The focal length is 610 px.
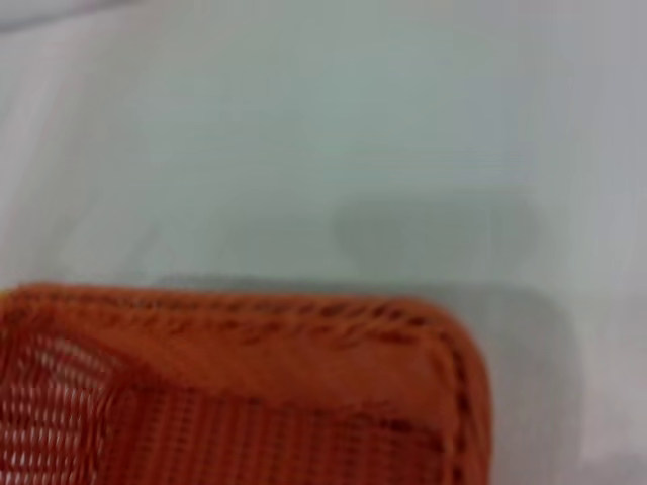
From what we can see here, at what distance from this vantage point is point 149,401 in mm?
389

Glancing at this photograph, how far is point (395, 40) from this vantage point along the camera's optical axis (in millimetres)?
397

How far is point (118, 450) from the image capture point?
1.262 feet

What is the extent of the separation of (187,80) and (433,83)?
0.194 meters

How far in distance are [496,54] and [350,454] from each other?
0.244 m

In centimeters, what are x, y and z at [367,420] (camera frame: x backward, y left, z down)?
(-33.4, -2.0, 9.6)

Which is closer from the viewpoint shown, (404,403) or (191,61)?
(404,403)

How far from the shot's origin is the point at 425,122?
36.9 centimetres

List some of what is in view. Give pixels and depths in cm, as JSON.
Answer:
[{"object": "table", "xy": [334, 121], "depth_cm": 39.7}]

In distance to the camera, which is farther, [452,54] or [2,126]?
[2,126]

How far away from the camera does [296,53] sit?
0.428 metres

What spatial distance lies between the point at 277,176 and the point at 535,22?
18.1cm

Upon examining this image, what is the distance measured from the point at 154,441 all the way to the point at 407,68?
11.02 inches

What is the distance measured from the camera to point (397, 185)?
0.363 m

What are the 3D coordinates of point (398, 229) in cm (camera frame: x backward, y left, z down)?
(-35.4, -4.0, -0.8)

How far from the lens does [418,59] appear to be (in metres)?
0.386

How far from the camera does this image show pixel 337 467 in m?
0.332
